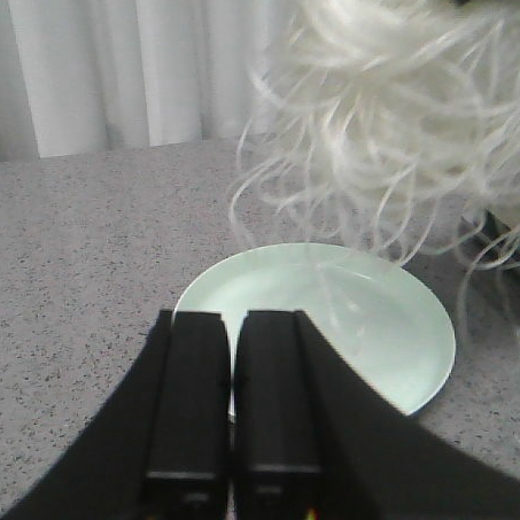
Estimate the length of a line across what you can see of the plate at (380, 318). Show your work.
True size ≈ 18.2 cm
Opposite edges: (196, 278), (454, 353)
Size in pixels = √((454 - 196)² + (353 - 278)²) = 269 px
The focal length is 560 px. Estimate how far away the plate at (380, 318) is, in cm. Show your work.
Distance = focal length · true size / size in pixels = 560 · 18.2 / 269 = 37.9 cm
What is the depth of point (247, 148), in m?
0.676
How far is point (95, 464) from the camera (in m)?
0.069
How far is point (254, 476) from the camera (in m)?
0.076
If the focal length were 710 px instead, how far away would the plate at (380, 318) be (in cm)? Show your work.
Distance = focal length · true size / size in pixels = 710 · 18.2 / 269 = 48.0 cm
